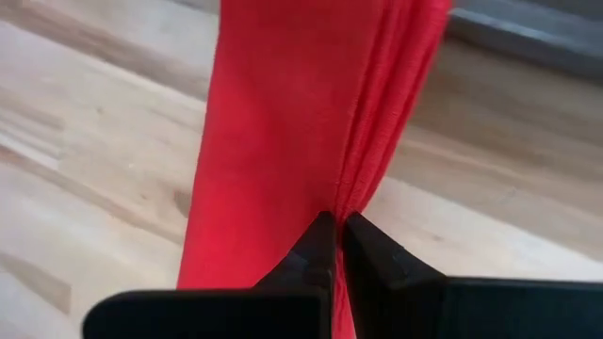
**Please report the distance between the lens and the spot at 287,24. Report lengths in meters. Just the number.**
0.137

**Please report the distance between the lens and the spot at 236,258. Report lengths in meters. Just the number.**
0.175

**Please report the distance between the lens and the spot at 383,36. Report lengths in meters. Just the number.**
0.119

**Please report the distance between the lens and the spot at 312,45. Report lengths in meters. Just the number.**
0.132

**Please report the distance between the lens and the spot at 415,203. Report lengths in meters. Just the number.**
0.150

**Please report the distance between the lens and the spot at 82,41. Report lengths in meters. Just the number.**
0.186

